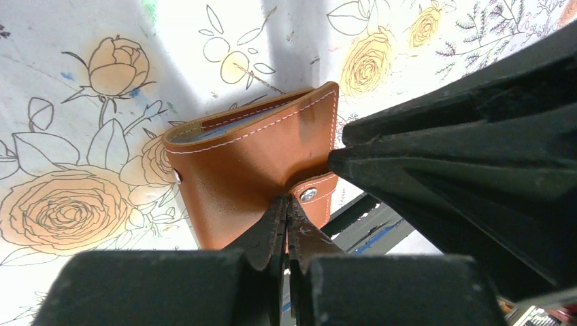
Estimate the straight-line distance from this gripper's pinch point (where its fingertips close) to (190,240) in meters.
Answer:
0.053

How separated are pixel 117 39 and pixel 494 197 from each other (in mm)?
117

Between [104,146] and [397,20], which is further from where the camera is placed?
[397,20]

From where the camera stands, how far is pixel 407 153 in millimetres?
89

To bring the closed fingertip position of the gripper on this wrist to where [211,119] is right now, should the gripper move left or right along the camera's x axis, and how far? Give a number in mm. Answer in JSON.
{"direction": "left", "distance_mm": 29}

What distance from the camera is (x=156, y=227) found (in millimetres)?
133

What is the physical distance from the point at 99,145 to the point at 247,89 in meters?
0.057

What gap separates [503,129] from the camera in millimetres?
67

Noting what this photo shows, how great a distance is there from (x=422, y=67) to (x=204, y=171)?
0.150 meters

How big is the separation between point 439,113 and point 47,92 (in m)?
0.119

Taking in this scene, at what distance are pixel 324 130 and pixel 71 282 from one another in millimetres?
117

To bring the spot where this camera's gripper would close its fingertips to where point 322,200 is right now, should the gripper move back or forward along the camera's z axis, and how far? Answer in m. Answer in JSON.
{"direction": "forward", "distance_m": 0.020}

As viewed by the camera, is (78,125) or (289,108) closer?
(78,125)

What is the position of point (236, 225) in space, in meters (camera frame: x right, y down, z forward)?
(-0.025, 0.028, 0.138)

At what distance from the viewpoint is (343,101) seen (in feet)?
0.516

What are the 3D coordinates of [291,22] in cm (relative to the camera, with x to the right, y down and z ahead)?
(0.1, -5.6, 11.3)

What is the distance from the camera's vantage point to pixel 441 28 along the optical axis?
0.561ft

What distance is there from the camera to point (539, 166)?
0.203 feet

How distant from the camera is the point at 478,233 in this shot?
95mm

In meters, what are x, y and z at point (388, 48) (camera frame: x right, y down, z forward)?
(0.052, -0.062, 0.154)

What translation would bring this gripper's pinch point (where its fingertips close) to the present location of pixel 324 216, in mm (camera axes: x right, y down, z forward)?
(24, 13, 35)

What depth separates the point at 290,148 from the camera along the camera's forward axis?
13.0 centimetres

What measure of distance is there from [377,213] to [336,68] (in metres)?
0.174

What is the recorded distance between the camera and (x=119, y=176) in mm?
109

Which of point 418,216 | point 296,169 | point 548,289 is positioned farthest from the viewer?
point 296,169

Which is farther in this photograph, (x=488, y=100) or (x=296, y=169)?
(x=296, y=169)

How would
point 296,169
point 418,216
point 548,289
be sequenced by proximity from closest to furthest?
point 548,289 < point 418,216 < point 296,169
